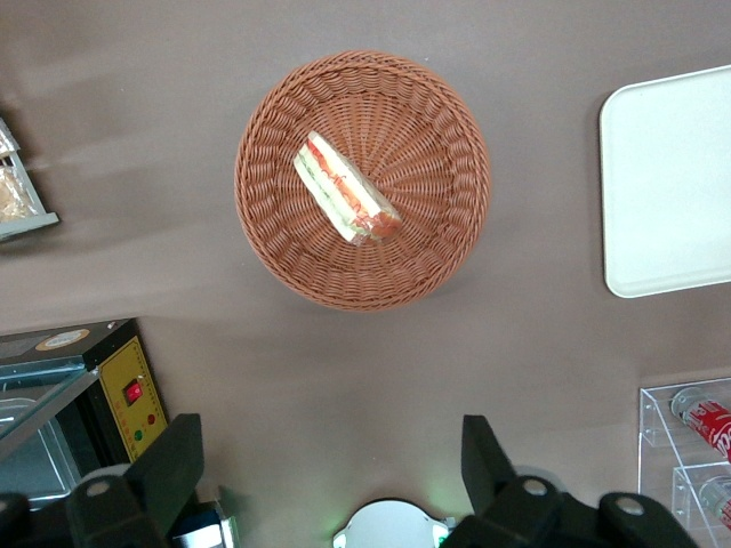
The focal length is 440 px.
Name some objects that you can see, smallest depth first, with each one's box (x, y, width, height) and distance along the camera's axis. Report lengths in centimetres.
wrapped sandwich: [294, 131, 108, 114]; 44.8 cm
black toaster oven: [0, 320, 168, 188]; 50.6 cm
brown wicker basket: [235, 51, 255, 260]; 52.0 cm
clear plastic container: [0, 397, 80, 111]; 52.3 cm
white tray: [600, 65, 131, 233]; 53.1 cm
plastic wrapped food: [0, 166, 38, 57]; 54.9 cm
red soda bottle: [670, 387, 61, 73]; 61.6 cm
clear acrylic rack: [638, 379, 93, 169]; 67.0 cm

